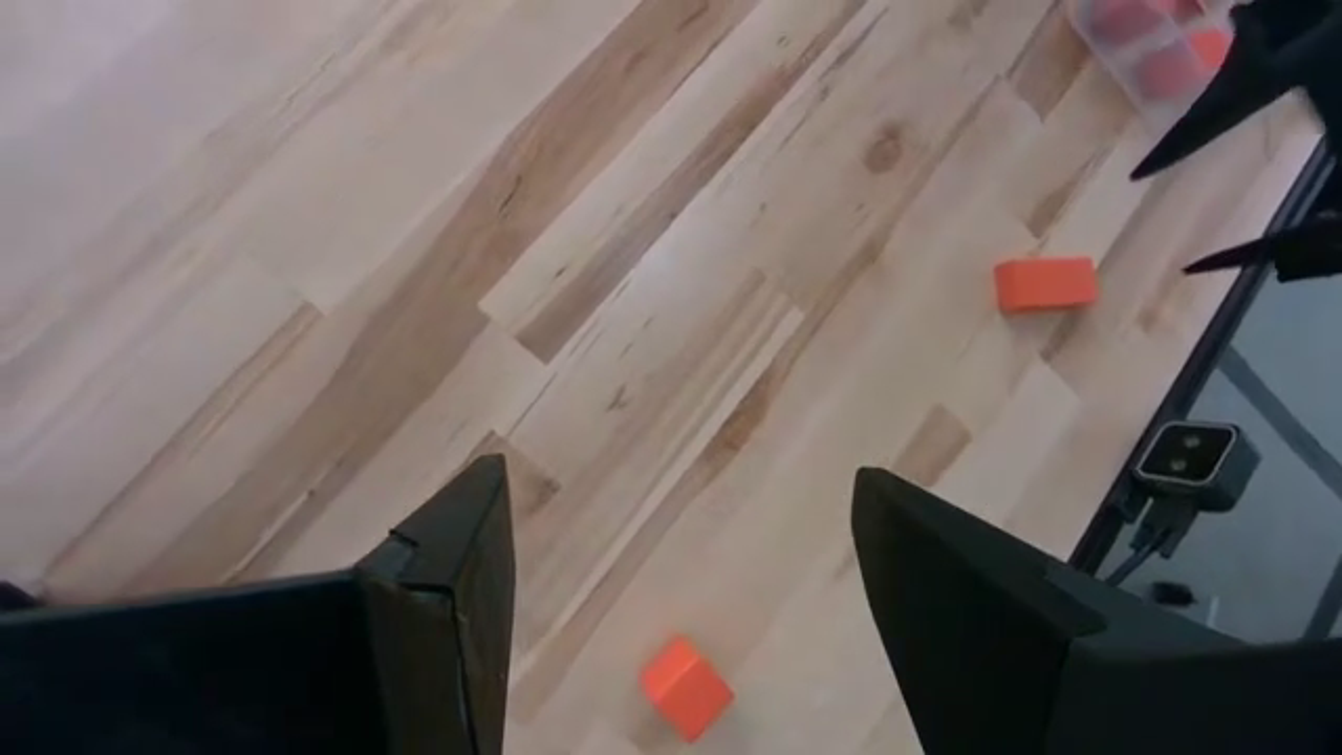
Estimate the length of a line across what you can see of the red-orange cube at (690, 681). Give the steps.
Actual size ≈ 3.3 cm
Opposite edges: (657, 712), (711, 663)
Size in pixels = √((711 - 657)² + (712 - 663)²) = 73 px
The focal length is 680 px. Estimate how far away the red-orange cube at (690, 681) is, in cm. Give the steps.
Depth = focal length × actual size / size in pixels = 680 × 3.3 / 73 = 30.7 cm
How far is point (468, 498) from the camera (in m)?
0.09
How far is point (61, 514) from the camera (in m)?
0.27
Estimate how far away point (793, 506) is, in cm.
36.1
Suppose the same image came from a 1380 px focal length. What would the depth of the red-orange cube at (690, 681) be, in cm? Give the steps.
Depth = focal length × actual size / size in pixels = 1380 × 3.3 / 73 = 62.4 cm
